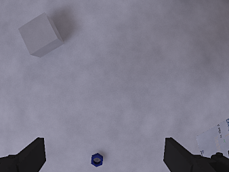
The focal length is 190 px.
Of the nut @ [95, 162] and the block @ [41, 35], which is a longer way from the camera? nut
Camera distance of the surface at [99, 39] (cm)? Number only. 25
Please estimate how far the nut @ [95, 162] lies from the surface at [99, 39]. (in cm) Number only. 17
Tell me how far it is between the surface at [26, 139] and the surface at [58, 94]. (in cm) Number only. 8
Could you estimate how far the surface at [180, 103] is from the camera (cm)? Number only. 26
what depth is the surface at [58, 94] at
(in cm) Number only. 25
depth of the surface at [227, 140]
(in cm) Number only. 27
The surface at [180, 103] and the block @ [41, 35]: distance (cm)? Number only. 20
